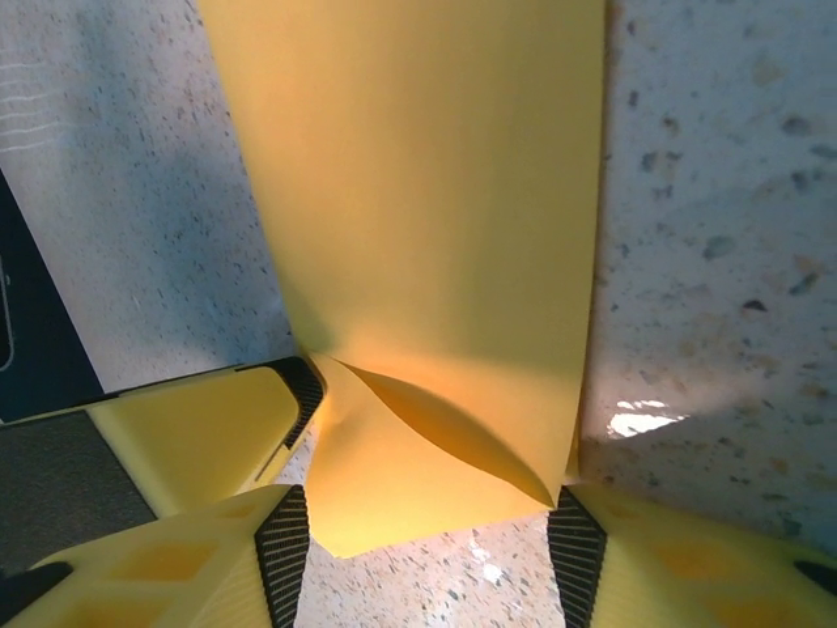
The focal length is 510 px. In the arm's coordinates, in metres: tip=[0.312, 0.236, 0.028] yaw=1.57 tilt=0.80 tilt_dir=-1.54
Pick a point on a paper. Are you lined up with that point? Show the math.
Paper: pixel (420, 138)
Going straight down, the gripper lands at: (497, 455)
Offset right in the picture ≈ -0.019 m
Offset up in the picture ≈ 0.060 m
Picture right, in the arm's axes = (cos(yaw), sin(yaw)) = (cos(1.57), sin(1.57)) = (0.001, 1.000)
Picture up, in the arm's axes = (-sin(yaw), cos(yaw)) = (-1.000, 0.001)
Move = offset right * picture right + offset up * picture up = -0.019 * (0.001, 1.000) + 0.060 * (-1.000, 0.001) = (-0.060, -0.019) m
Target = tip + move = (0.312, 0.236) + (-0.060, -0.019) = (0.252, 0.217) m
Distance to move = sqrt((-0.060)^2 + (-0.019)^2) = 0.063 m
Lined up (within 0.02 m)? 0.063 >= 0.02, so no
